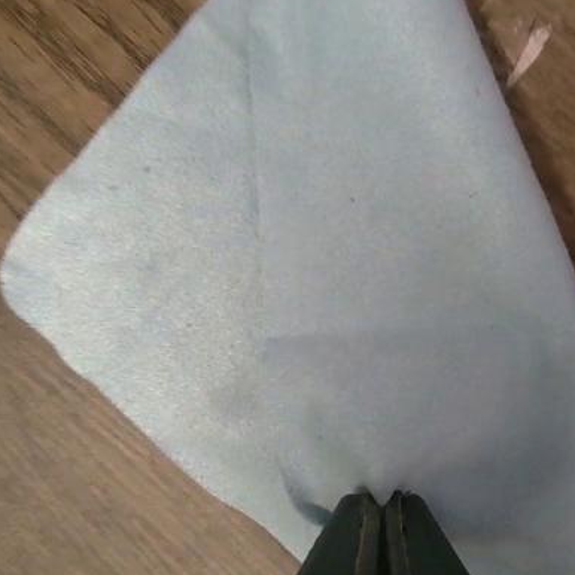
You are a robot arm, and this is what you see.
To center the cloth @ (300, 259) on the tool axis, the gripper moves 14 millimetres to the left and 37 millimetres up.
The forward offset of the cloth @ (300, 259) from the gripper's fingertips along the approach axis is 26 millimetres.
